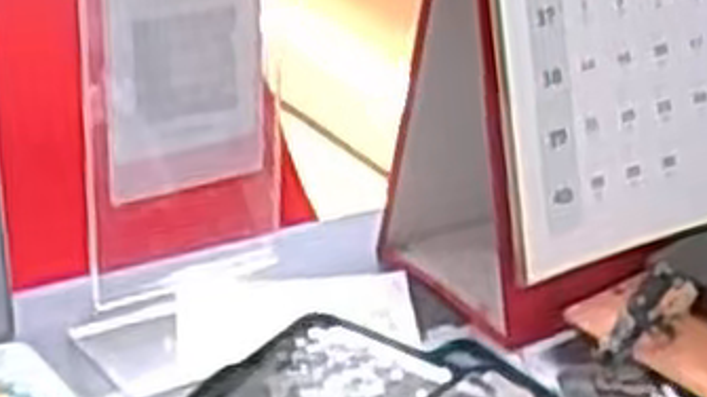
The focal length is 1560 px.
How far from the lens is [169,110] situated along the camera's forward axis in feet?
1.979

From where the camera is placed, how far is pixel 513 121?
620 mm

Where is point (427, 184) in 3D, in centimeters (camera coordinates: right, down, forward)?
(3.3, -0.6, 70.5)

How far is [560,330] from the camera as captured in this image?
0.646 m

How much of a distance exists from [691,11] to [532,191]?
117 millimetres

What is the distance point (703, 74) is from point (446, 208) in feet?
0.427

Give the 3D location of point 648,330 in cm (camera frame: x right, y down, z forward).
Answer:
(12.1, 5.4, 63.3)

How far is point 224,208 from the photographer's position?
64.4 centimetres

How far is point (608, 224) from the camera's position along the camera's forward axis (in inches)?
25.64

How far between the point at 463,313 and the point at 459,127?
0.081m

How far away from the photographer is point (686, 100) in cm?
67.2

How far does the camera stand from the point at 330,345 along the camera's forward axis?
1.957 feet

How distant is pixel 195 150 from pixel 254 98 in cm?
3.2

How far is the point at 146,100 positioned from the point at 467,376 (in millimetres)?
159

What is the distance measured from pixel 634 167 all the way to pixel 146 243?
0.205 metres

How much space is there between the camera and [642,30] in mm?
657

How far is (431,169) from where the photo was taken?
0.702m

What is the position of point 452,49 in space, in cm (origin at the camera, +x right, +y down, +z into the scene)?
(4.2, -6.3, 66.2)
